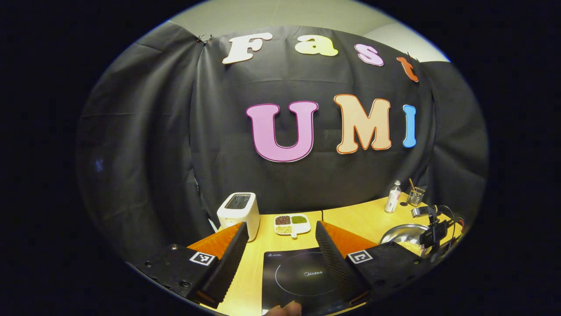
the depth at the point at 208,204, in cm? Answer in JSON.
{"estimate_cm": 73.7}
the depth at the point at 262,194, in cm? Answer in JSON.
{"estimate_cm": 69.9}
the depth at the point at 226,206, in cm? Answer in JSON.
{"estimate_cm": 48.0}
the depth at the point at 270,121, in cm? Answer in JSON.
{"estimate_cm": 60.2}
